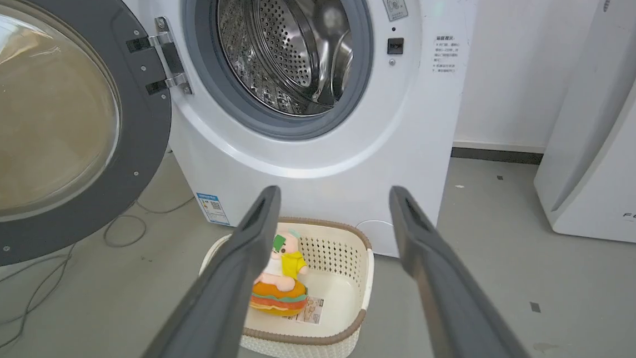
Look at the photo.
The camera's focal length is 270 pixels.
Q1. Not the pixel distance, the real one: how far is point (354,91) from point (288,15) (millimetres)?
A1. 453 millimetres

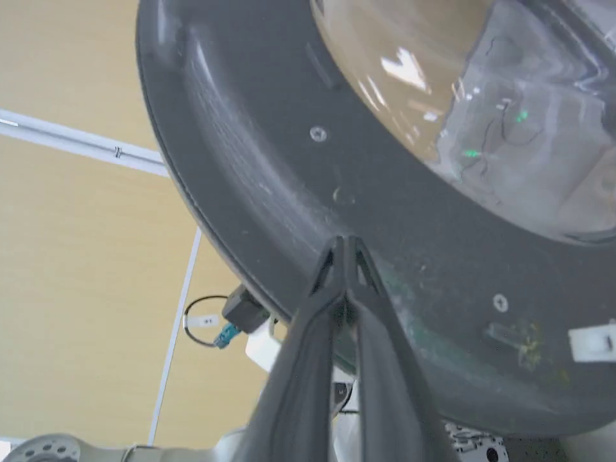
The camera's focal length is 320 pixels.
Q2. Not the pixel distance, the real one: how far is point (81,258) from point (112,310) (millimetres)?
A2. 167 millimetres

